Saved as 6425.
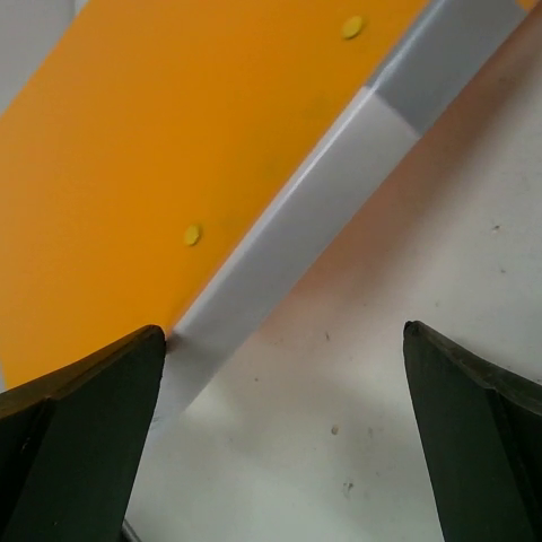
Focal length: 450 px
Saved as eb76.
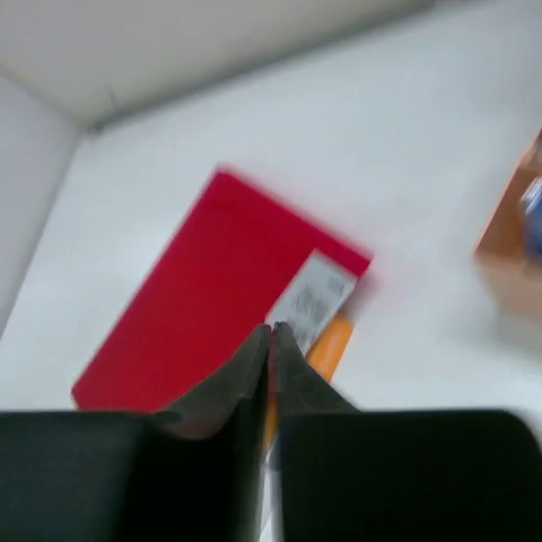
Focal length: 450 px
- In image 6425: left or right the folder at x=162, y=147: left
